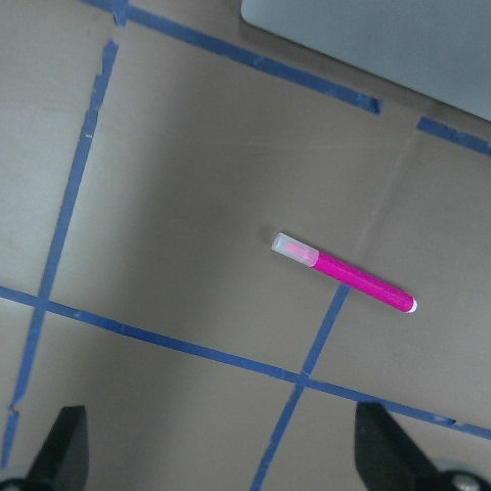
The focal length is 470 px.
Give me the fingertip distance to the magenta pen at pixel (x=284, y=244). Give it in inches. Number only.
10.8

